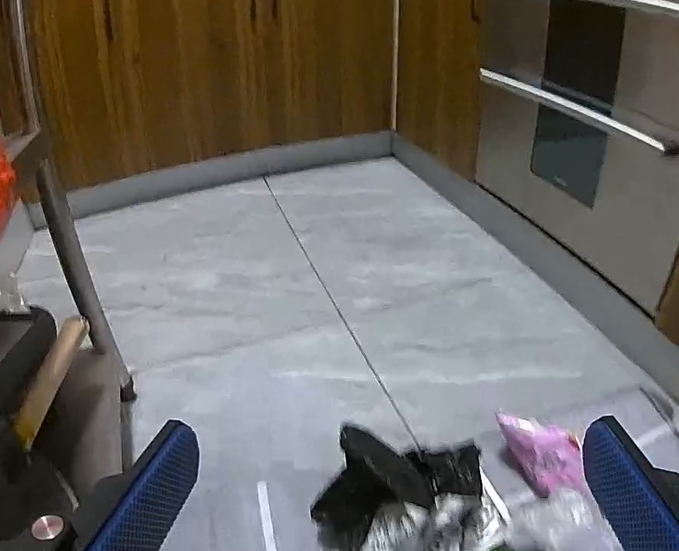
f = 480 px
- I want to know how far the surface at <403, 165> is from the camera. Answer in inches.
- Its depth is about 61.2 inches.
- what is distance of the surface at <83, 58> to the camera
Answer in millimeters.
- It's 1096 millimeters away.
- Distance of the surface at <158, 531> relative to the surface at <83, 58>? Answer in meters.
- Close to 1.383 meters.
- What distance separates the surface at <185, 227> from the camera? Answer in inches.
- About 49.6 inches from the camera.
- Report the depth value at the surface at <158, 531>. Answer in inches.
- About 3.3 inches from the camera.
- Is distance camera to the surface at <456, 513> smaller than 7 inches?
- No
